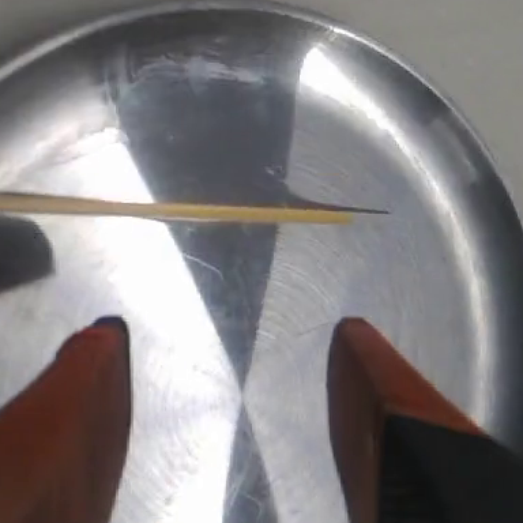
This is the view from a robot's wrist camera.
For alignment with the stick located at (x=93, y=207), the direction of travel is left.
For alignment with the plate located at (x=435, y=202), the direction of travel is right.
Along where the gripper points, the separation between its tips and the stick located at (x=93, y=207) is 7.6 cm.
